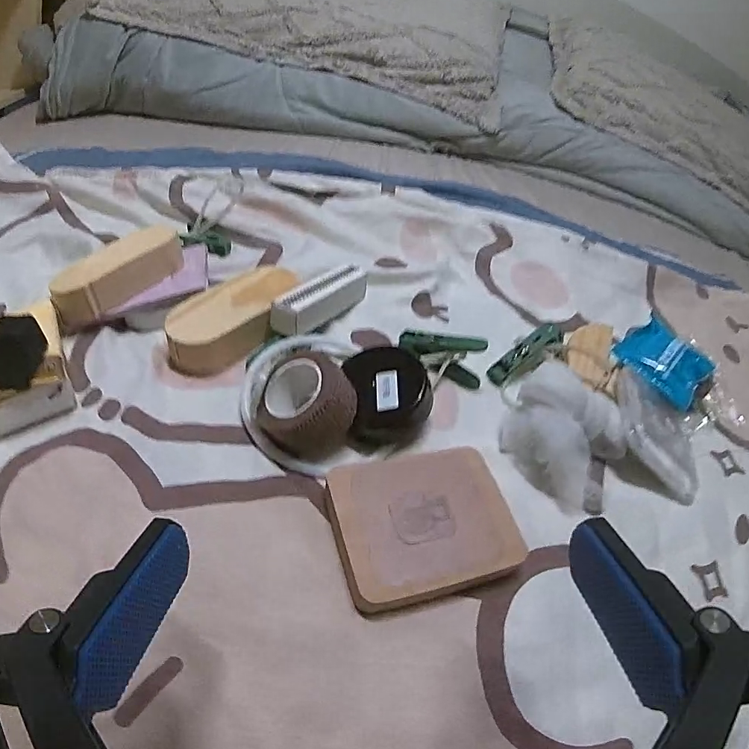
Question: To close the gap between the blue packet seen at (667, 361) and the brown bandage roll seen at (310, 401) by moving only the brown bandage roll seen at (310, 401), which way should the arm slide it in the image, left or right?
Answer: right

Question: Suppose a pointer is wrongly resting on the brown bandage roll seen at (310, 401) instead of the blue packet seen at (667, 361). To fix it, should it slide left or right in the picture?
Answer: right

